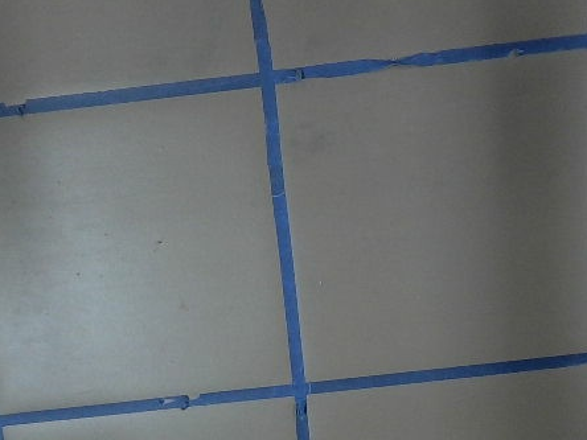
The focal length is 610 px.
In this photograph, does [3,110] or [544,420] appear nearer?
[3,110]

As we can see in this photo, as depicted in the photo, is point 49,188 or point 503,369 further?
point 503,369

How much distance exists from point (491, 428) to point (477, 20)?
0.315 meters

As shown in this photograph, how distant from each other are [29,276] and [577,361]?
1.420 ft

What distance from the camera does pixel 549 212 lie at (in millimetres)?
469

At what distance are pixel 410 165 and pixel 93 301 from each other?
0.263 metres

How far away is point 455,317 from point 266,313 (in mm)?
147

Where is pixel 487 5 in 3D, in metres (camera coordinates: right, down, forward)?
(0.137, -0.151, 0.446)

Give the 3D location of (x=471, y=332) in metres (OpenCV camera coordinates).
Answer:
(0.139, 0.088, 0.482)

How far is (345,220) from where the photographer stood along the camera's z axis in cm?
46.6

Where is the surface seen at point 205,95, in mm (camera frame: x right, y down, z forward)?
(-64, -90, 449)

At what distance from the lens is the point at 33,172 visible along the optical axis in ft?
1.489

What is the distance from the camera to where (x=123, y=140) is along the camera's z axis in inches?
17.81

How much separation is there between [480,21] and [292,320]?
0.846ft

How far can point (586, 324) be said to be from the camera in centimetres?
48.3

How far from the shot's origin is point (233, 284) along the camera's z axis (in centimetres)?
47.1

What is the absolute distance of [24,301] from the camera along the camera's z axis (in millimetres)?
468

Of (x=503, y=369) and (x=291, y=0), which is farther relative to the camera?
(x=503, y=369)

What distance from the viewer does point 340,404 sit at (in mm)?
488

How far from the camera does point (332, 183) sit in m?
0.461

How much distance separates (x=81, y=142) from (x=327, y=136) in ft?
0.593
